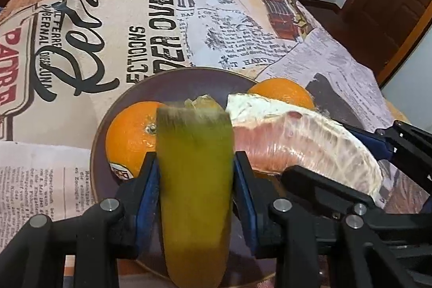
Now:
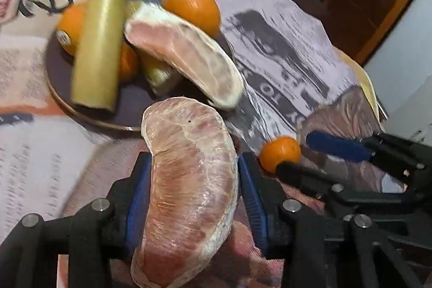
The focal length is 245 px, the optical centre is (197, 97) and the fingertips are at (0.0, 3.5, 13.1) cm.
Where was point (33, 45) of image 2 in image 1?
[71, 162]
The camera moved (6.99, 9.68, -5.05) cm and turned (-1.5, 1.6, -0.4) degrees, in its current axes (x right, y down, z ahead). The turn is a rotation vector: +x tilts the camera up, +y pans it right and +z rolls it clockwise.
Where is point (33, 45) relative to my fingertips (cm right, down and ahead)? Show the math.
In image 1: (71, 162)
Lens distortion: too large to triangulate
Depth ≈ 20.8 cm
Right of the camera ≈ -17.0 cm
Down from the camera ≈ -5.3 cm
Offset = (right, down, depth) − fingertips = (-17.0, -5.3, 20.8) − (0.0, 3.5, 13.1) = (-17.0, -8.8, 7.7) cm
Would closing now pinch that exact spot? no
